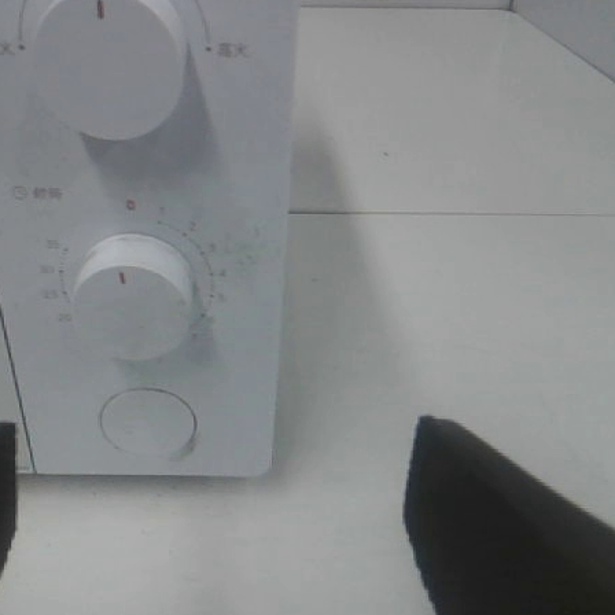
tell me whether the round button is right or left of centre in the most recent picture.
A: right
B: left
B
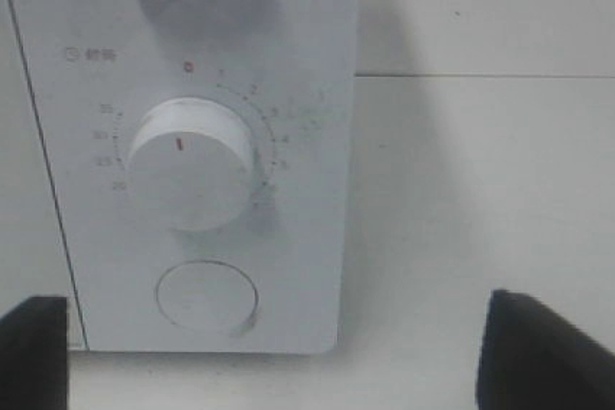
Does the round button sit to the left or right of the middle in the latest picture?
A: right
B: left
B
